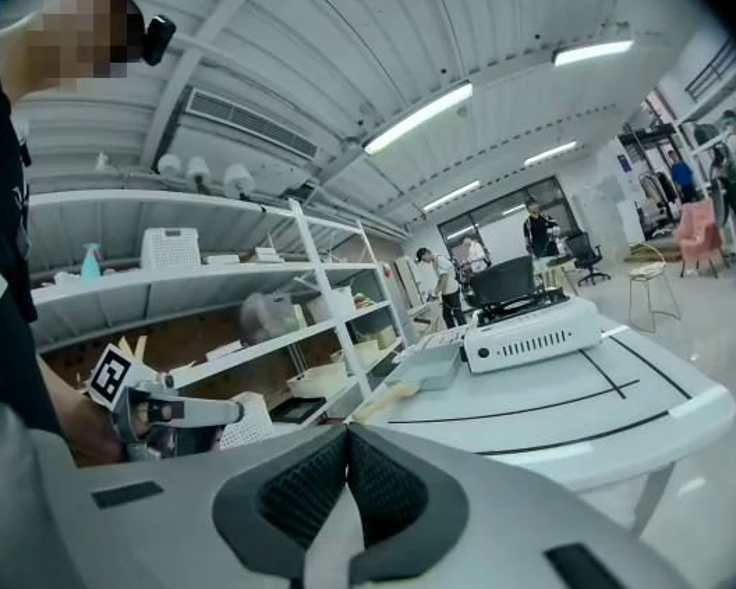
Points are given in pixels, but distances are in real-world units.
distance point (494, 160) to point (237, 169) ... 444.8 cm
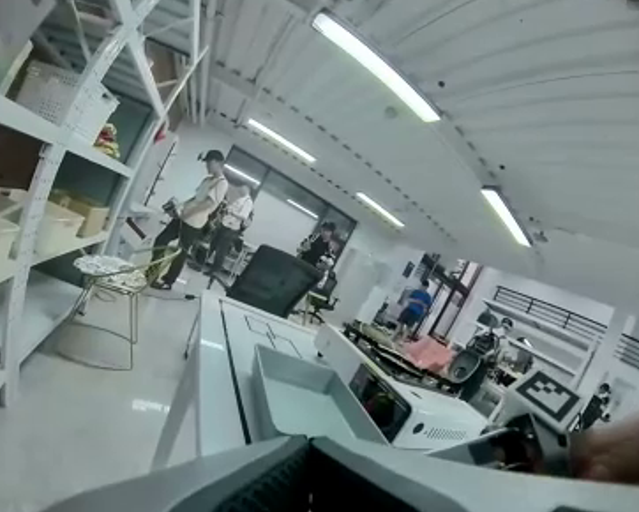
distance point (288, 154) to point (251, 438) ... 504.4 cm
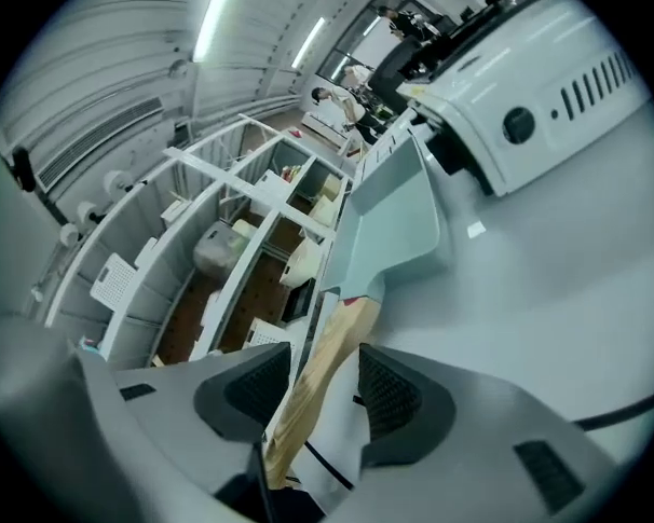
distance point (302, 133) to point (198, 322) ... 237.1 cm
